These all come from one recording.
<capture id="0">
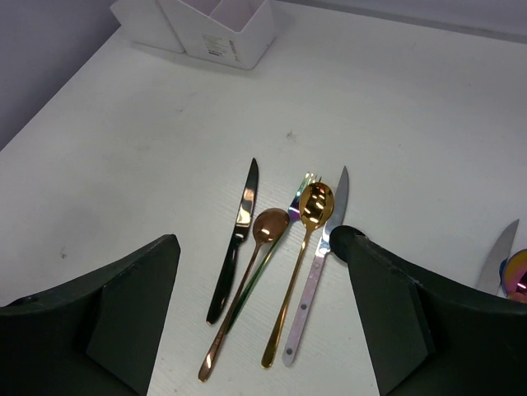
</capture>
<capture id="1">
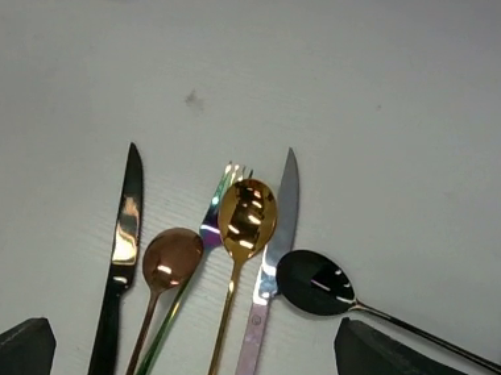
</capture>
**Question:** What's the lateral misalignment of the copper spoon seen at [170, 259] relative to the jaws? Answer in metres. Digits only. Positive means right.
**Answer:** -0.015

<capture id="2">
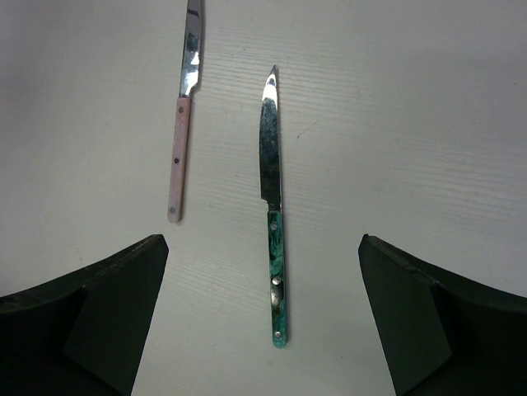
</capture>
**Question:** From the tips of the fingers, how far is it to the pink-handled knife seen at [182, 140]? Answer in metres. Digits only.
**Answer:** 0.177

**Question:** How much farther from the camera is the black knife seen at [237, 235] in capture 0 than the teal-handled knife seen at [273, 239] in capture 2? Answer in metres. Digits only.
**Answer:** 0.127

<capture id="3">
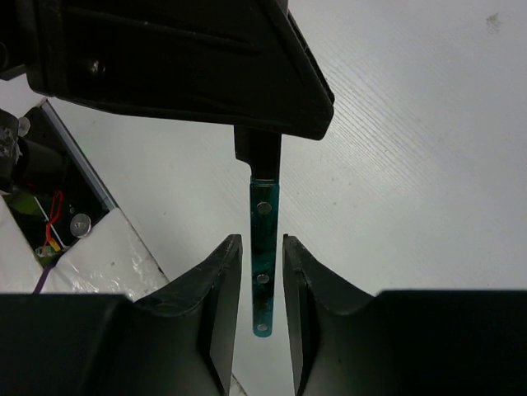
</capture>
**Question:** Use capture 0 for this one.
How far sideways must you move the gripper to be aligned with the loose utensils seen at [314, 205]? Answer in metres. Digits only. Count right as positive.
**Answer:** +0.061

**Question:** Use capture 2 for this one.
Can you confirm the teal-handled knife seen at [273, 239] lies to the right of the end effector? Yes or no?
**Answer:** yes

